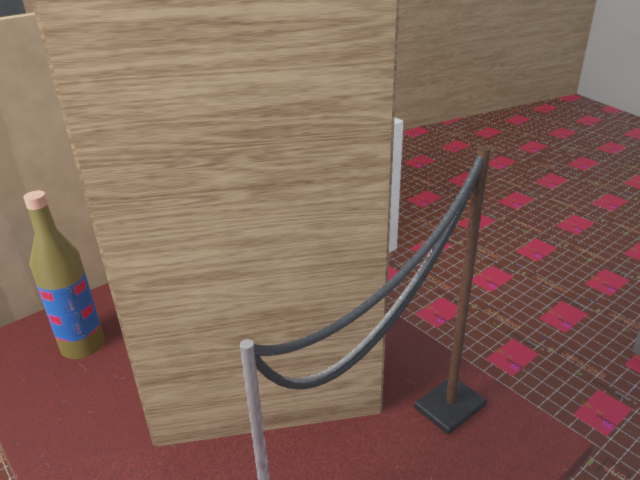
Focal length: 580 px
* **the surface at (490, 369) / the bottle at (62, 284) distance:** 137.0 centimetres
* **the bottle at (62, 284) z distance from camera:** 92.9 centimetres
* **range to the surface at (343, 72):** 60.3 centimetres
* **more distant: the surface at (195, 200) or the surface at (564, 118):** The surface at (564, 118)
